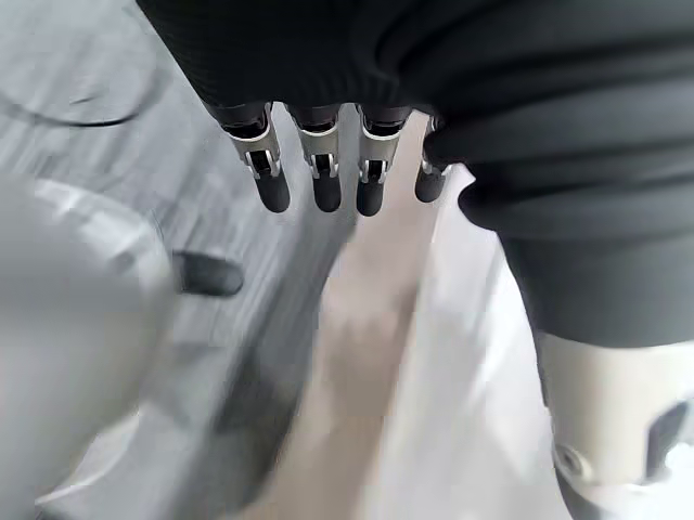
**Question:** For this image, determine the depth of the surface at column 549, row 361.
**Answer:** around 7.4 centimeters

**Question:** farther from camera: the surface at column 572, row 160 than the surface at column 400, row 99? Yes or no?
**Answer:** no

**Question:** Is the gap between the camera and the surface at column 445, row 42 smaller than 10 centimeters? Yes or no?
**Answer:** yes

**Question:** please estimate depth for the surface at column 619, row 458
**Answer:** around 7.1 centimeters

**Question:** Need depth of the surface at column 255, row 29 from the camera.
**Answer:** around 6.4 centimeters

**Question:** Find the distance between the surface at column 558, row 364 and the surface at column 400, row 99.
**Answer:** around 6.9 centimeters

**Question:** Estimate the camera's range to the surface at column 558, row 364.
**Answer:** around 7.2 centimeters

